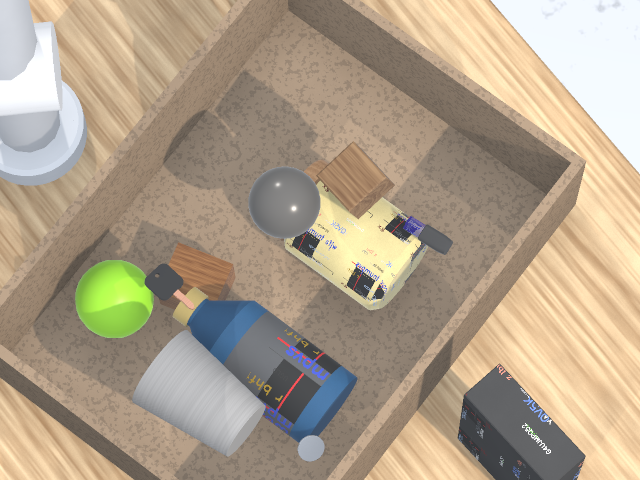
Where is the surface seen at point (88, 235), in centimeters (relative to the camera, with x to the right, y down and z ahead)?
(-18.6, -0.4, 225.3)

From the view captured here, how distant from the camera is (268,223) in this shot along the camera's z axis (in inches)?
85.77

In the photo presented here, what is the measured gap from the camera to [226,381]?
7.053ft

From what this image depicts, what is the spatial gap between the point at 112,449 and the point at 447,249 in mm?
306

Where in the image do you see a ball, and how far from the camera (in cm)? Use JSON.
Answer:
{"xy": [284, 202], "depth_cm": 217.0}

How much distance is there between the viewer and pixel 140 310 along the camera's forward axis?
2.234 m

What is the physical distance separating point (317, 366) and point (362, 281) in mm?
83

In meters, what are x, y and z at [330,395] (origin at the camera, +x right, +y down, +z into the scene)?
(0.008, 0.121, 2.171)

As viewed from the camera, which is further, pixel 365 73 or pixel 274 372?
pixel 365 73

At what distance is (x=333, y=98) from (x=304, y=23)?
71 millimetres

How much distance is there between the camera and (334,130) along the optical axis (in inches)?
91.35

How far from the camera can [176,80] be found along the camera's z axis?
87.05 inches

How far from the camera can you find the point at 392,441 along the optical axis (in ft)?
7.370

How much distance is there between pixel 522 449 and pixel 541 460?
0.053ft

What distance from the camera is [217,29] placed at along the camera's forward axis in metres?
2.222

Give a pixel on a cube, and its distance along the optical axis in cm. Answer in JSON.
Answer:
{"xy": [355, 180], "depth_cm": 218.1}

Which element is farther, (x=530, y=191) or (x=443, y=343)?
(x=530, y=191)

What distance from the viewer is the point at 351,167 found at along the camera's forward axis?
218.3 cm
